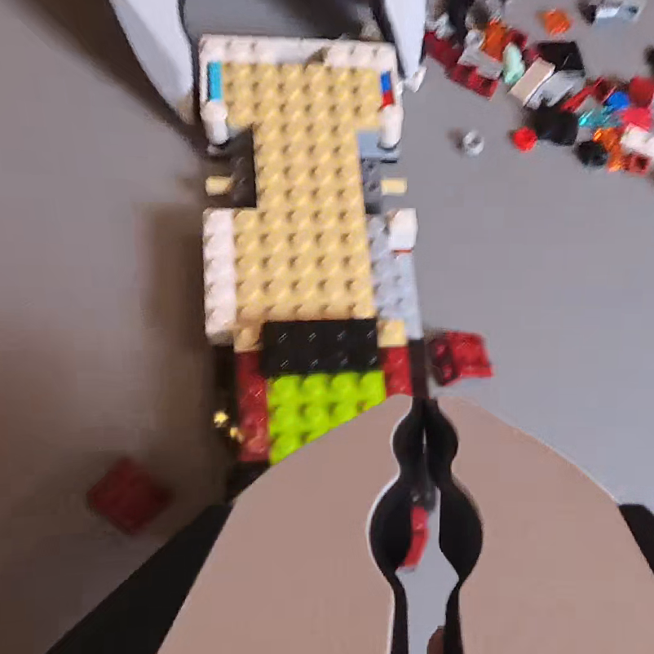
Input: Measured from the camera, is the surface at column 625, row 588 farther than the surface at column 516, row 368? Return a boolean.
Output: false
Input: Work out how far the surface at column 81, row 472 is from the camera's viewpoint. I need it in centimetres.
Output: roughly 19.9 centimeters
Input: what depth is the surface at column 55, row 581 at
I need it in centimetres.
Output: roughly 18.5 centimeters
